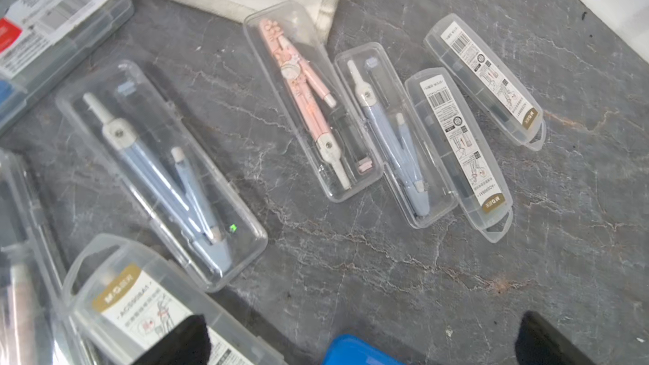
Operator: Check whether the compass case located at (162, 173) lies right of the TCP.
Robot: no
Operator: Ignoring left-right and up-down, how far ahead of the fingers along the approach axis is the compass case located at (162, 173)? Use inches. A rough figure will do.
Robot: 4 inches.
